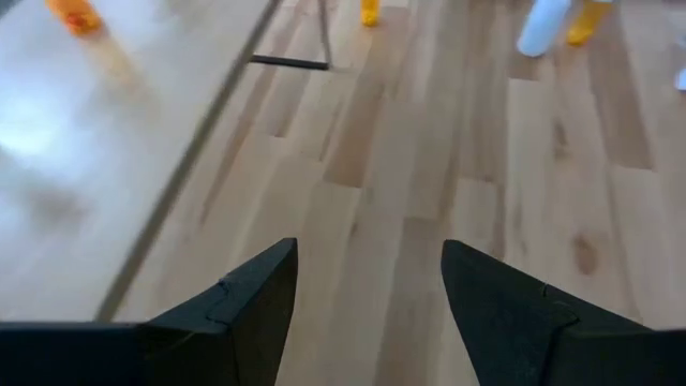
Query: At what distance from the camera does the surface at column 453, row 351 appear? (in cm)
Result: 26 cm
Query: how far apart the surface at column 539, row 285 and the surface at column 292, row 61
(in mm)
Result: 411 mm
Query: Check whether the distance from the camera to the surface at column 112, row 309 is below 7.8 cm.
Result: nope
